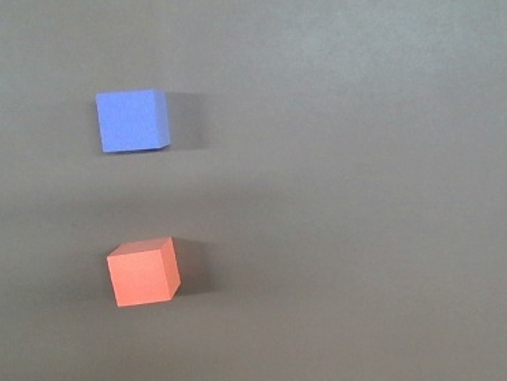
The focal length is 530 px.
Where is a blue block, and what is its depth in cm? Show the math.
Position in the image: (132, 118)
Edge pixels: (99, 123), (167, 118)
Size in the image = sqrt((167 - 99)**2 + (123 - 118)**2) = 68 px
Real size ~ 7.1 cm
Distance from the camera = focal length * real size / size in the image = 530 * 7.1 / 68 = 55.3 cm
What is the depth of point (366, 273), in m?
0.648
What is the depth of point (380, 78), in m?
0.588
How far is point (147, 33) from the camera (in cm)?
58.1
